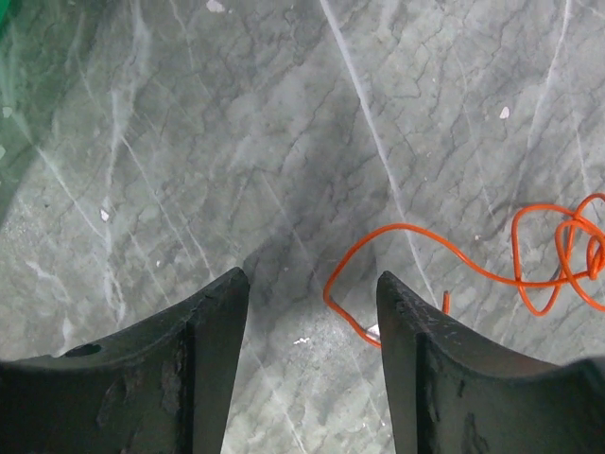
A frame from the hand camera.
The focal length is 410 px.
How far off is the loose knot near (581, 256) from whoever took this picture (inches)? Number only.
6.4
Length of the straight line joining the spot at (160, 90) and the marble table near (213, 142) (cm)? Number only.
2.3
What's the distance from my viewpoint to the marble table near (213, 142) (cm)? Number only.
14.2
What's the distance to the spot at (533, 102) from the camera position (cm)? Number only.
14.6
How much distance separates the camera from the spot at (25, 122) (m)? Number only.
0.137
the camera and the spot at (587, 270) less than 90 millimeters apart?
No.
